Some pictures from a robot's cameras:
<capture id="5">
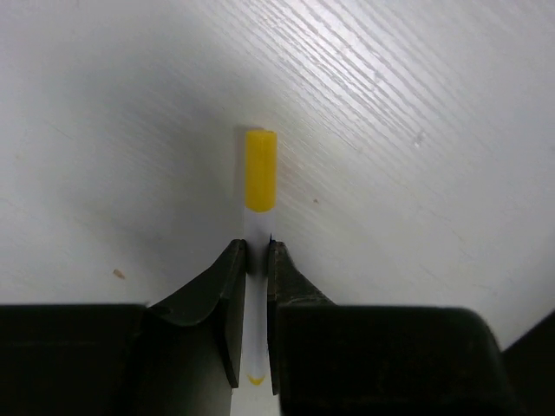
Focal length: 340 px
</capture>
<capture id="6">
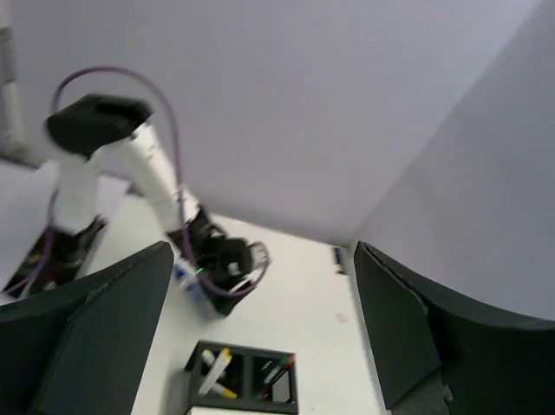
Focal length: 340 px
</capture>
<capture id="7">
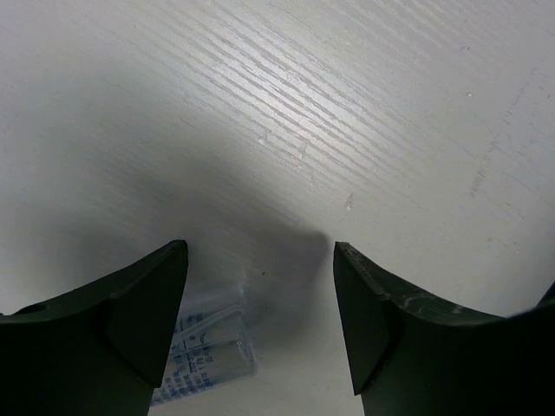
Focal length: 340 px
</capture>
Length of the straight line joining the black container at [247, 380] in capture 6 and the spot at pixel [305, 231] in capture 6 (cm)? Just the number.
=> 62.1
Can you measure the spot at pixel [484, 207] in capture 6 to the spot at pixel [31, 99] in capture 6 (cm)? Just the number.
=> 106.4
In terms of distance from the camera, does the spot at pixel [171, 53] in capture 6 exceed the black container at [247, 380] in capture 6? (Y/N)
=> Y.
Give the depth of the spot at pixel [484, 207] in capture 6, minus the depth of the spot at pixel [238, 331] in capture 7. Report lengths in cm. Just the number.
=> 54.7
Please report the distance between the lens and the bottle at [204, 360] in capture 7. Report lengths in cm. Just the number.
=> 15.2
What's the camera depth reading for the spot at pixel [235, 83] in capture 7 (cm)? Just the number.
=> 13.9
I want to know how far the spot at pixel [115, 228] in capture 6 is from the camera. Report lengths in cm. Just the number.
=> 85.5
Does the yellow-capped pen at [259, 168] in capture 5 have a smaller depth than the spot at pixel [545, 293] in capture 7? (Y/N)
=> Y.
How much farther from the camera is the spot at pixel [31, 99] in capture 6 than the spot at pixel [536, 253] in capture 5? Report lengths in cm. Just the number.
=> 63.6
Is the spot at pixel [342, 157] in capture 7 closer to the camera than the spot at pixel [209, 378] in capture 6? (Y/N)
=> Y.
